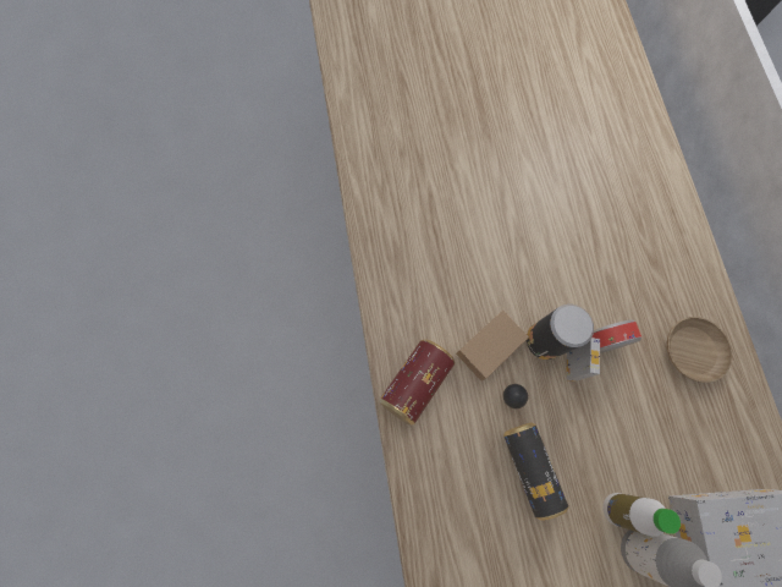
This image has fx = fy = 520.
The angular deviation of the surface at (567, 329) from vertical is 90°.
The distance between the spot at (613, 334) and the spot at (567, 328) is 4 inches.
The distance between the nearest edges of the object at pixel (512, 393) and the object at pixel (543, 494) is 1 inch.
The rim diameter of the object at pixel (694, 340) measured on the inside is 4 inches.
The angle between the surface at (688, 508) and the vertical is 0°.
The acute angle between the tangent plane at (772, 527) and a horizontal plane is 0°.
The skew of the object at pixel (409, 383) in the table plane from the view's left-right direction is 55°.
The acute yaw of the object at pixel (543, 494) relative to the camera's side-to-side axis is 71°.
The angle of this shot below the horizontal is 73°.
